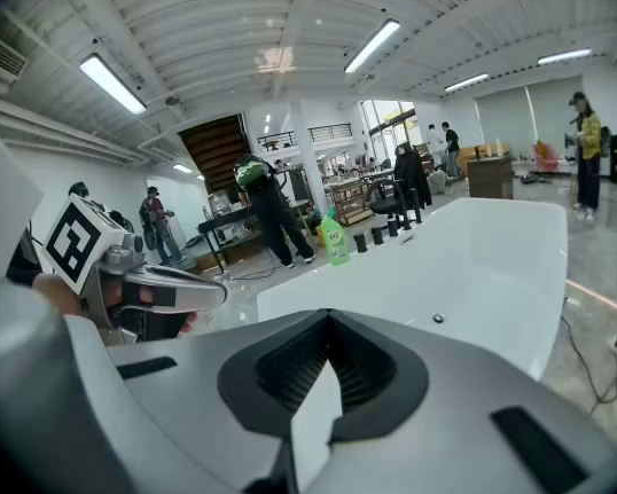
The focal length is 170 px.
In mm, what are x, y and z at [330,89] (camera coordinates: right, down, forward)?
(398, -3317, 2791)

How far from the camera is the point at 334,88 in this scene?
110.22 inches

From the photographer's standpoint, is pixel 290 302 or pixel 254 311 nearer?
pixel 290 302

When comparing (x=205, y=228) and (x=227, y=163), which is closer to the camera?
(x=205, y=228)

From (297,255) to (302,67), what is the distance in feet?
9.715

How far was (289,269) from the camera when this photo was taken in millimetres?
2154

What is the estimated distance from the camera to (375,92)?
9.827 feet

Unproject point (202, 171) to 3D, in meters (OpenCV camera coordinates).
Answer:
(-2.650, -1.782, 3.718)

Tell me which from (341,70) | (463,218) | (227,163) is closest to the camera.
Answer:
(463,218)

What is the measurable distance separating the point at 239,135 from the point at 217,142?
520mm

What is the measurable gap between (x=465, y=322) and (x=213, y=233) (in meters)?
3.414

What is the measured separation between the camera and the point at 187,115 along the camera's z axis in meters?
2.187

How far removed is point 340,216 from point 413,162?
1.703 m

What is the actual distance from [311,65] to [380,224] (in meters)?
2.835

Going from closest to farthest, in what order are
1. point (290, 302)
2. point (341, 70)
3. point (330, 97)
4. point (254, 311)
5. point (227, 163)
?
1. point (290, 302)
2. point (254, 311)
3. point (341, 70)
4. point (330, 97)
5. point (227, 163)

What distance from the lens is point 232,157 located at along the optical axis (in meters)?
3.712

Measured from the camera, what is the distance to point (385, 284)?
749mm

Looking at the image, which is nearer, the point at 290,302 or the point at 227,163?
the point at 290,302

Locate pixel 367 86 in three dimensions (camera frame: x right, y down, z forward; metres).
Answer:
(1.184, -3.394, 2.628)

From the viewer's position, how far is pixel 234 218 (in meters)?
2.772

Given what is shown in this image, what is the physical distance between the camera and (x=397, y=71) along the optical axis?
2.182 meters

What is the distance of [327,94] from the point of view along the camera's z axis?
9.231 ft

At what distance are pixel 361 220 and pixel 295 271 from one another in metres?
1.691
